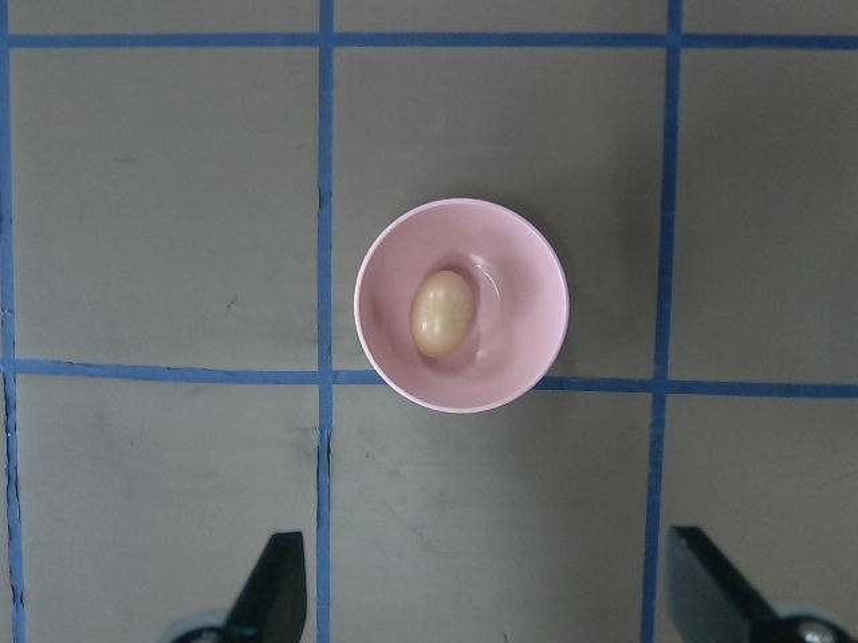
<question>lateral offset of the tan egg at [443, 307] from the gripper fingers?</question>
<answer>left: 6 millimeters</answer>
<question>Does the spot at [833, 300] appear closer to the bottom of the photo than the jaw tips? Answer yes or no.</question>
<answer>no</answer>
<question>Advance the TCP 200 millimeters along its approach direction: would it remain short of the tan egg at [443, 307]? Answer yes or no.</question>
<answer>yes</answer>
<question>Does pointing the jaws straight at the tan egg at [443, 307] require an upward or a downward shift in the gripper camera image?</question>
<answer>up</answer>
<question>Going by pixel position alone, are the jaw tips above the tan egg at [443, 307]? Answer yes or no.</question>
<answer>no</answer>
